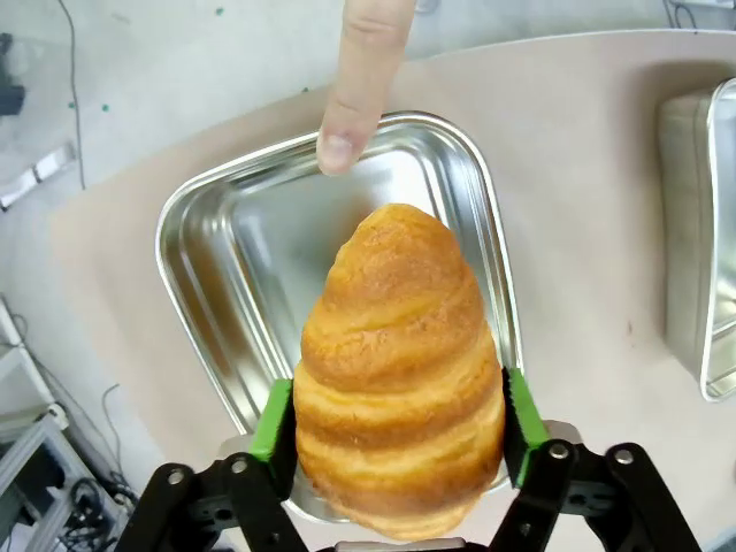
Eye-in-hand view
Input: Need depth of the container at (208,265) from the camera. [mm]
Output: 181 mm
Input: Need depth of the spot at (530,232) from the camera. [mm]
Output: 201 mm
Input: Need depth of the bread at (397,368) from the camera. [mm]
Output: 98 mm
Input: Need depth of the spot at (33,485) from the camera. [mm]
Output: 1019 mm
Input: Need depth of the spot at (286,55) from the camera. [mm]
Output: 936 mm
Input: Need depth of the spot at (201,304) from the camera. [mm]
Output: 168 mm
